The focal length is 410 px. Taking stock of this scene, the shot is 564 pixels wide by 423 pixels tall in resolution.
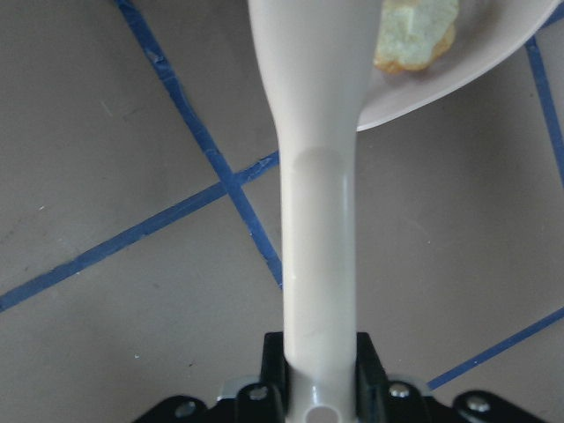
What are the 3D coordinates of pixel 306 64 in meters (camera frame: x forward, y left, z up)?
(0.121, -0.006, 0.044)

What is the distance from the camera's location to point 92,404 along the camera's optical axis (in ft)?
1.002

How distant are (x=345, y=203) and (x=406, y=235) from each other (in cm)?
19.8

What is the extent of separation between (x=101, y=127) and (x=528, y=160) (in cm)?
30.7

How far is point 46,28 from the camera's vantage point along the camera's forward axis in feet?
0.780

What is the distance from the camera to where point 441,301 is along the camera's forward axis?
0.333 metres

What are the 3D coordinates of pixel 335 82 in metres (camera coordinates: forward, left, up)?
(0.122, -0.015, 0.039)

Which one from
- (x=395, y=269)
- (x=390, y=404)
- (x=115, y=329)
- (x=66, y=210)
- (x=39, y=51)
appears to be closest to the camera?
(x=390, y=404)

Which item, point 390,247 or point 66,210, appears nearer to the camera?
point 66,210

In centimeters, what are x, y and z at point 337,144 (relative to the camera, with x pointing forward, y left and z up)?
(12.7, -1.7, 2.1)

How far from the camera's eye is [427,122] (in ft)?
0.957

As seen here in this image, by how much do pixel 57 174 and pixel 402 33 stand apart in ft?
0.752

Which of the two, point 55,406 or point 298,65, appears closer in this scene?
point 298,65

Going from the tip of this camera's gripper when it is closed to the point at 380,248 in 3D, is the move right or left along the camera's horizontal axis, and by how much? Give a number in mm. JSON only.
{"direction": "right", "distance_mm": 61}

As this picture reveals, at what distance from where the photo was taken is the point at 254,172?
279 millimetres

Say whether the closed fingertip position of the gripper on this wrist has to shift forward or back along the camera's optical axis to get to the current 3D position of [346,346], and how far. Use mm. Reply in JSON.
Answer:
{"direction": "back", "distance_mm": 28}

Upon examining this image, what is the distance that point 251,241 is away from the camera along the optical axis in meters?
0.293

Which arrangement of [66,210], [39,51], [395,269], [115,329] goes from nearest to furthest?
1. [39,51]
2. [66,210]
3. [115,329]
4. [395,269]

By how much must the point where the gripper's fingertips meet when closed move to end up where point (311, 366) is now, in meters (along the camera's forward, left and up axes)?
(-0.030, 0.004, 0.009)

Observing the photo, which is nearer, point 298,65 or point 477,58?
point 298,65

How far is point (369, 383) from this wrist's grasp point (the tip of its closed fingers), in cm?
4.1

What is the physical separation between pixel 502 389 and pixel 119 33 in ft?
1.374

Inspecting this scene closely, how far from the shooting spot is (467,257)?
1.071 ft

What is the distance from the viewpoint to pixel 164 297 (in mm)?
293

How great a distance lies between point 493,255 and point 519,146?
0.286ft

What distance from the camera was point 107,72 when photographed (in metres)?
0.249

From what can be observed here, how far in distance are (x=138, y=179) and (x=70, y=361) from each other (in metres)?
0.144
